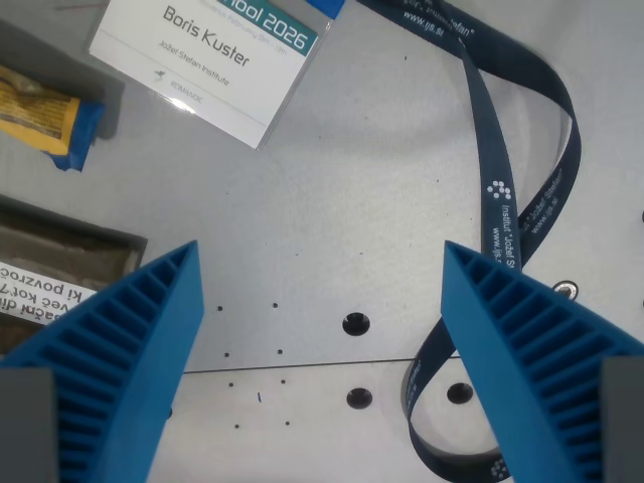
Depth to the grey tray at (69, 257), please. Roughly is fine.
37 cm
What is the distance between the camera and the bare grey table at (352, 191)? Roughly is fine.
36 cm
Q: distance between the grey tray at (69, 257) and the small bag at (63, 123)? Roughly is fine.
9 cm
